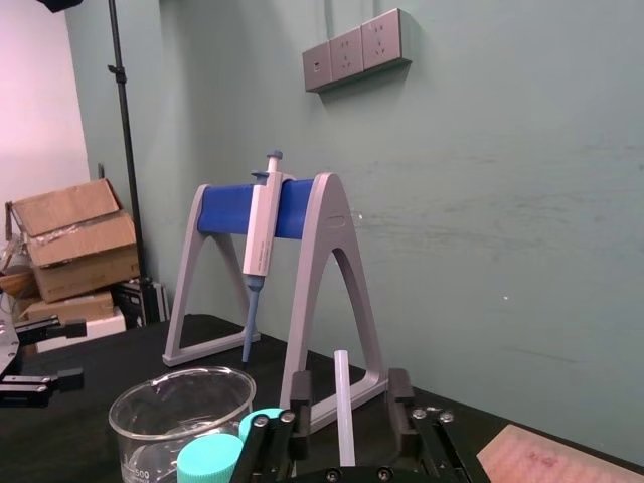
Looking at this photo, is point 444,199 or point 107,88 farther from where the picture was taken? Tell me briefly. Out of point 444,199 and point 107,88, the one further from the camera is point 107,88.
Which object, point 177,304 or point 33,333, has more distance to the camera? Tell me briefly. Comparing how far point 177,304 and point 33,333 are from the camera, the farther is point 177,304.
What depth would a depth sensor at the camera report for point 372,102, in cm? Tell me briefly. From where the picture was taken, point 372,102 is about 81.7 centimetres away.
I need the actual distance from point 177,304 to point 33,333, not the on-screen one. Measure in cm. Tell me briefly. From point 177,304 to point 33,333 it is 23.1 centimetres.
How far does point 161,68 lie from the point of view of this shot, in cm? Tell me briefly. In this image, the depth of point 161,68 is roughly 150.0 centimetres.
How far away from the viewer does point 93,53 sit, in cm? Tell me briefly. Along the camera's viewing axis, point 93,53 is 205.7 centimetres out.
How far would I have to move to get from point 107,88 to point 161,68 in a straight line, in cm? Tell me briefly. Straight-line distance, point 107,88 to point 161,68: 69.6 centimetres.
